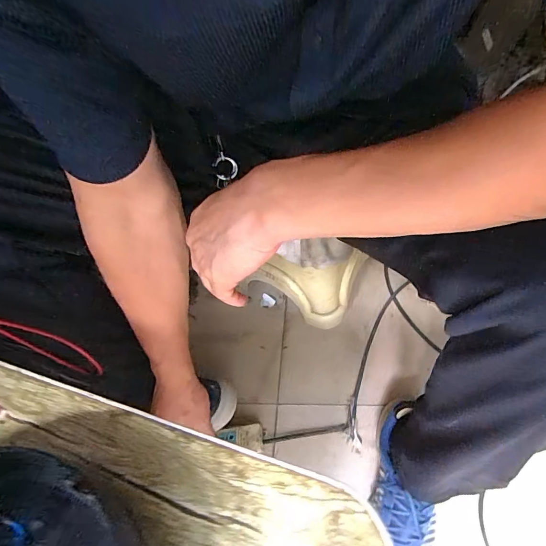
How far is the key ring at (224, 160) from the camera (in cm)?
46.0
